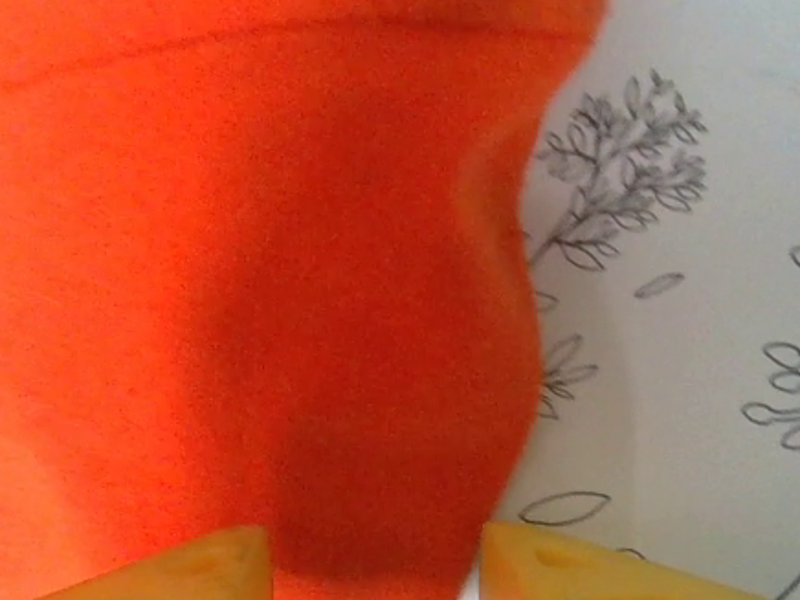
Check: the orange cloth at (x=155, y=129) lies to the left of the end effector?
yes
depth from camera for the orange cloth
The depth is 9.0 cm.
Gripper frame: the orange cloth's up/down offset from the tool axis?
Looks like 5.1 cm up.
